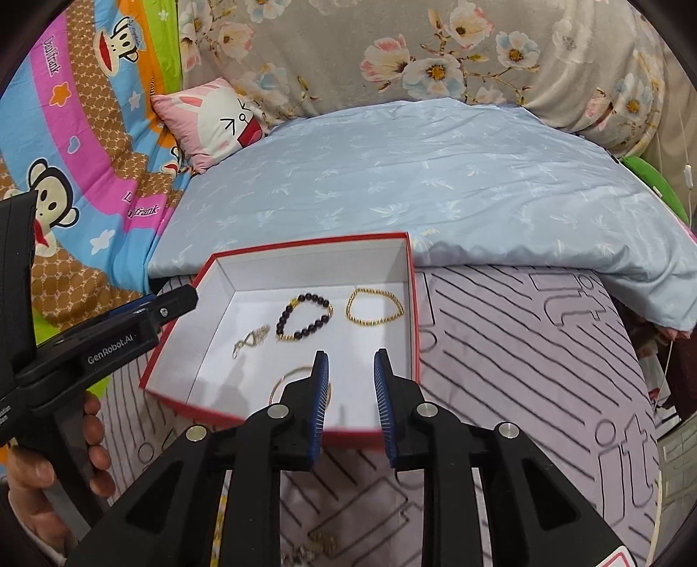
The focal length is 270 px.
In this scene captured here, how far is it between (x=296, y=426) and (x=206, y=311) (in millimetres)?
256

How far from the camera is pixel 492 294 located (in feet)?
0.849

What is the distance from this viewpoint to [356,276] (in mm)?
296

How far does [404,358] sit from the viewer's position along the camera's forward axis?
0.232 metres

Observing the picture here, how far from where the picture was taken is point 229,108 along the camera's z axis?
2.332 feet

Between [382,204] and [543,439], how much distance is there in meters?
0.332

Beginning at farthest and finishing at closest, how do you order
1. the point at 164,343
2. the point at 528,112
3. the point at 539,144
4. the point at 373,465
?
the point at 528,112, the point at 539,144, the point at 164,343, the point at 373,465

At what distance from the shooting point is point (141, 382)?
178 millimetres

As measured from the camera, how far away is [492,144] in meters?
0.505

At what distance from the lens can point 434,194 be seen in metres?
0.355

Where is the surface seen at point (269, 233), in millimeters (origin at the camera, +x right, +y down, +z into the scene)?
(-110, -83, 356)

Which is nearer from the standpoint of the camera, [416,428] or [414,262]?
[416,428]

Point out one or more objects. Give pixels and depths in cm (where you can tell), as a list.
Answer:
- dark bead bracelet [305,317]
- striped bedcover [523,340]: 21.4 cm
- gold bead bracelet [373,306]
- thin gold bangle [291,378]

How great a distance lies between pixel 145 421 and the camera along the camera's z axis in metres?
0.215

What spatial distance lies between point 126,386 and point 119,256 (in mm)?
281

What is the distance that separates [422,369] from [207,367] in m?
0.222

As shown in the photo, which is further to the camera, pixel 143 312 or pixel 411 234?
pixel 411 234

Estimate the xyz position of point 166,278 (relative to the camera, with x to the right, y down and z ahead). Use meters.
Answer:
(-0.326, -0.027, 0.400)
